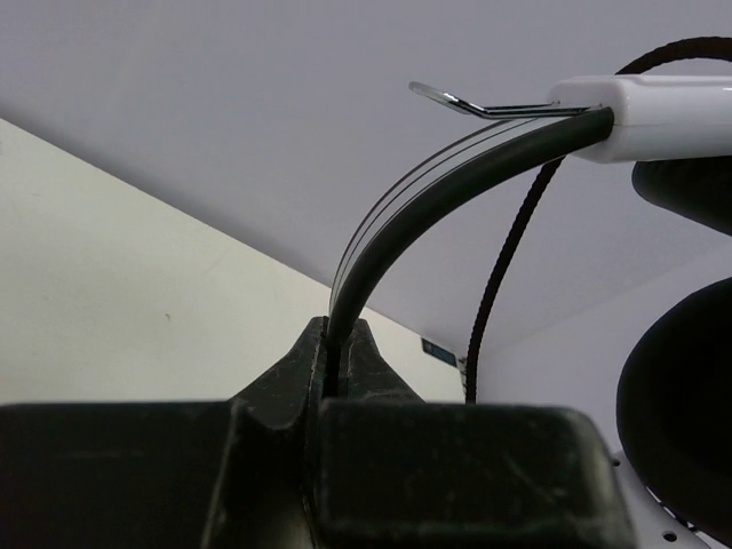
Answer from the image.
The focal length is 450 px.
How far is the white slider located at column 663, row 114 from pixel column 101, row 162? Round it. Don't use digits. -> sixty-three centimetres
Does the white slider located at column 663, row 114 lie beyond 20 centimetres of the camera? Write 1 for yes and 0 for no. -> 0
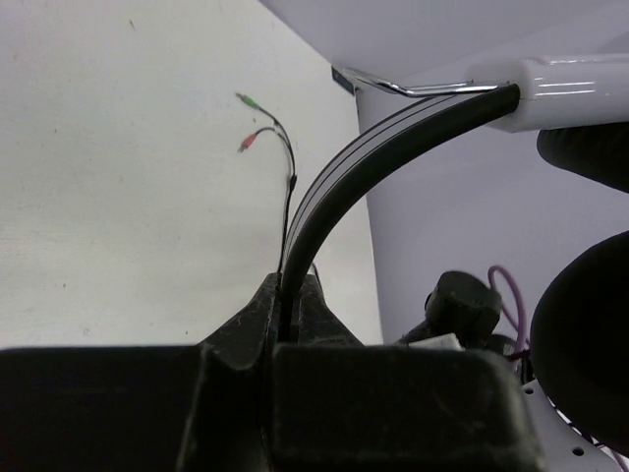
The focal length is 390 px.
How far is pixel column 280, row 309 from the headband located at column 339, row 182? Round it. Don't use digits. -> four centimetres
Does the headband located at column 339, row 182 lie beyond 7 centimetres of the camera? Write 1 for yes and 0 for no. -> 1
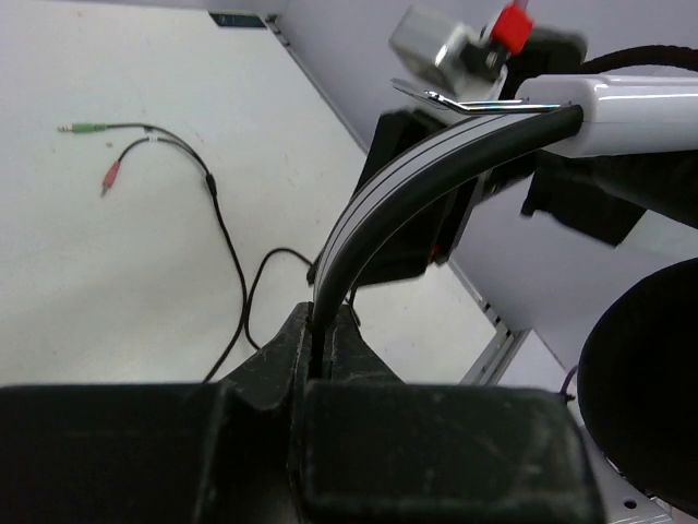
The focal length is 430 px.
How far is pixel column 47, row 464 from pixel column 470, row 465? Round it. Don't use digits. -> three centimetres
Does pixel column 73, row 349 lie beyond 80 centimetres of the camera? Write 1 for yes and 0 for no. -> 0
